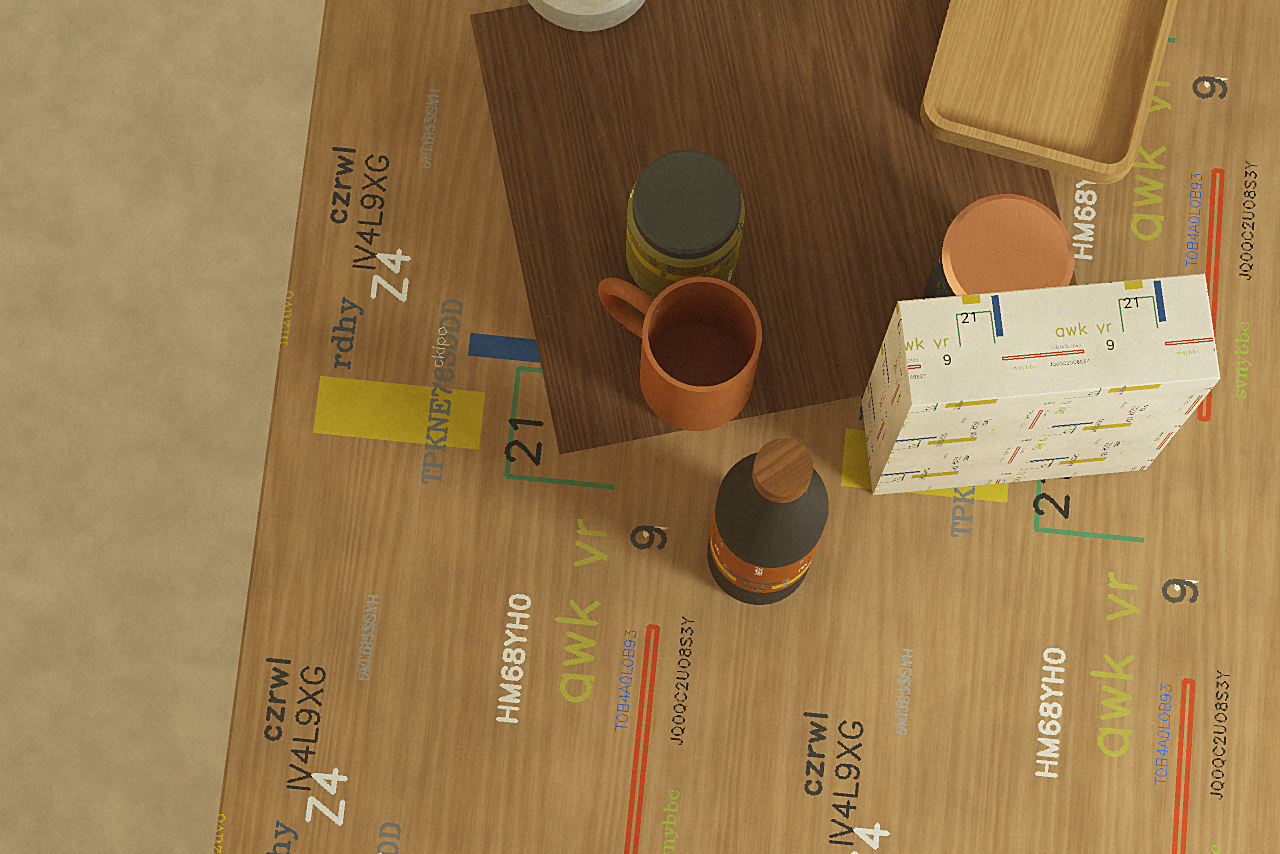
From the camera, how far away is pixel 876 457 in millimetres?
1742

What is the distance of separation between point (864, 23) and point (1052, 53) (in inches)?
4.51

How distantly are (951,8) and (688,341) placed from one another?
257 mm

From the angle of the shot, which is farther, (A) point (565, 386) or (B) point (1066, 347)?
(A) point (565, 386)

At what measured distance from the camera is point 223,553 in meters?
2.612

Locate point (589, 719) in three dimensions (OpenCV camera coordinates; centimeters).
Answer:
(-2.9, 16.7, 174.7)

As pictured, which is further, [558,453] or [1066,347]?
[558,453]

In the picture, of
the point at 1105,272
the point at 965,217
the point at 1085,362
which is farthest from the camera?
the point at 1105,272

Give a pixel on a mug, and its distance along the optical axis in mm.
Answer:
(691, 347), 1794 mm

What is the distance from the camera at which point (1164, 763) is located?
5.730ft

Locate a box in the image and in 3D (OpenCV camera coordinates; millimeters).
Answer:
(1036, 382), at (204, -23, 1572)

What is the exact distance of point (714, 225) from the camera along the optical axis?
5.593 ft

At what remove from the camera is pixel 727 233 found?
5.593 feet

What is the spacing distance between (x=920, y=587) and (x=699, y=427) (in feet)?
0.518

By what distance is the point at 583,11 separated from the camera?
181.1 centimetres

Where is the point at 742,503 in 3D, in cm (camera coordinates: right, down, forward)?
(5.4, 4.0, 160.4)

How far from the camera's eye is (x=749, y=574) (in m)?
1.680

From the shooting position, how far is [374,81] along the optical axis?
1834 millimetres

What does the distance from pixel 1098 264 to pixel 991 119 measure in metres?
0.108
